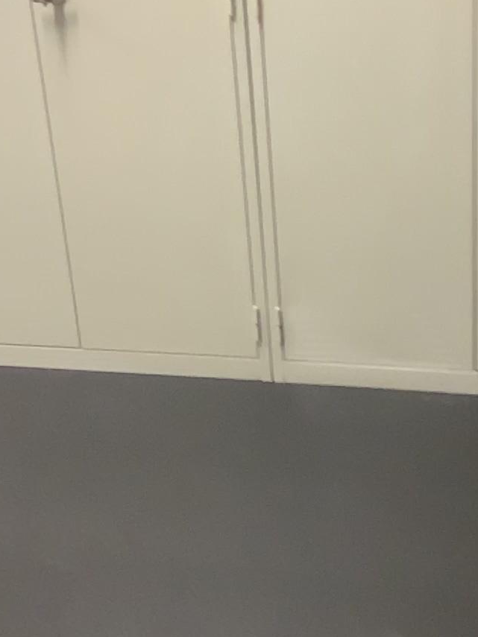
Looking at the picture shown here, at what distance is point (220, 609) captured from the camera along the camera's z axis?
218 centimetres

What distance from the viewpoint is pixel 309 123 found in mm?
2636

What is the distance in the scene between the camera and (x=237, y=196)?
277 cm

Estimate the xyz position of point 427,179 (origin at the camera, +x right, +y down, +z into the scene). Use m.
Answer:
(0.42, -0.31, 2.62)

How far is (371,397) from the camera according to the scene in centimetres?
284

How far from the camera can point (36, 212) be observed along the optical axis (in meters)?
2.94

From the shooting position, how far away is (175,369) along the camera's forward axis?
302cm

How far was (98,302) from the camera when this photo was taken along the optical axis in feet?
9.85

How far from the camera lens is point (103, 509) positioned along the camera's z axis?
2489 millimetres

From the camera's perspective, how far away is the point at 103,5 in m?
2.65
